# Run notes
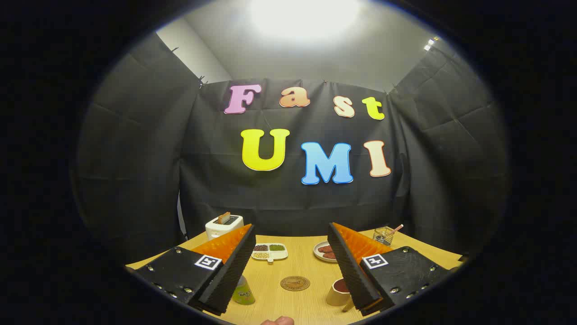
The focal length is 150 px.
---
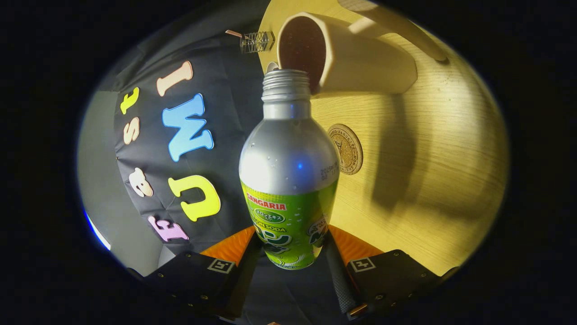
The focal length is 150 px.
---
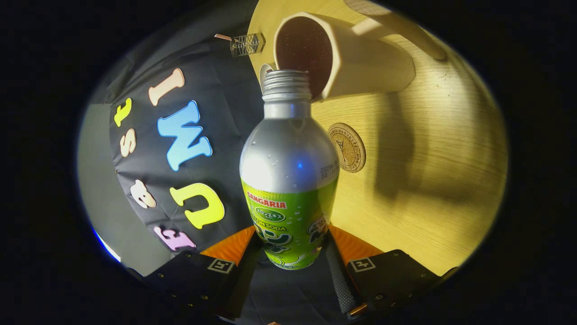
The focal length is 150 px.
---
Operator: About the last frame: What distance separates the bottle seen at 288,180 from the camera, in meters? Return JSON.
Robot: {"answer_m": 0.072}
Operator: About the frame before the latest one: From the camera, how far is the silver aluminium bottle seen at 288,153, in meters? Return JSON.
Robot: {"answer_m": 0.072}
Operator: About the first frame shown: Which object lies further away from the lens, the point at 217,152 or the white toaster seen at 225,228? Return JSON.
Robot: {"answer": "point at 217,152"}
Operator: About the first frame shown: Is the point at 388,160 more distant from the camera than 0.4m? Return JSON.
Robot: {"answer": true}
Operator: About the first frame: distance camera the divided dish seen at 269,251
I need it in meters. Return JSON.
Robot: {"answer_m": 0.522}
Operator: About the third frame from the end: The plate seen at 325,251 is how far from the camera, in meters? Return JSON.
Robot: {"answer_m": 0.506}
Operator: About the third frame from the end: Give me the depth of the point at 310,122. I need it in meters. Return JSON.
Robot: {"answer_m": 0.890}
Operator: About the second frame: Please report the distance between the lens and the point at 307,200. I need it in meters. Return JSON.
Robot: {"answer_m": 0.079}
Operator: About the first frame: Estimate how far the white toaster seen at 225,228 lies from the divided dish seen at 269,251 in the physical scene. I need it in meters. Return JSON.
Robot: {"answer_m": 0.221}
